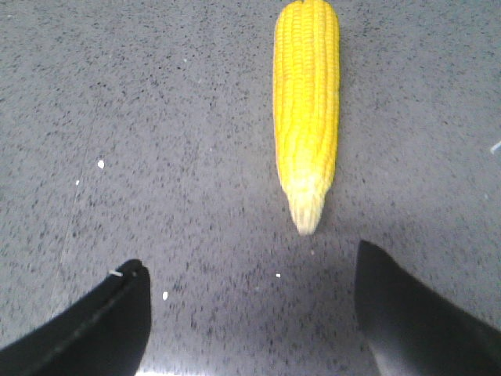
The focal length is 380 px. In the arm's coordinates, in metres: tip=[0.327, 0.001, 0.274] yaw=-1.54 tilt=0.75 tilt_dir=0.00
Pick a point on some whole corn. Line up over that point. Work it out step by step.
Whole corn: at (306, 103)
Where the gripper would land: (251, 315)
Offset right in the image ≈ 0.041 m
Offset up in the image ≈ 0.137 m
Image right, in the arm's axes = (cos(yaw), sin(yaw)) = (cos(-1.54), sin(-1.54)) = (0.031, -1.000)
Image up, in the arm's axes = (-sin(yaw), cos(yaw)) = (1.000, 0.031)
Move = offset right × image right + offset up × image up = 0.041 × (0.031, -1.000) + 0.137 × (1.000, 0.031) = (0.138, -0.037) m
New position = tip + move = (0.327, 0.001) + (0.138, -0.037) = (0.465, -0.036) m
Distance to move = √(0.138² + (-0.037)²) = 0.143 m
Already lined up (within 0.02 m)? 0.143 ≥ 0.02, so no
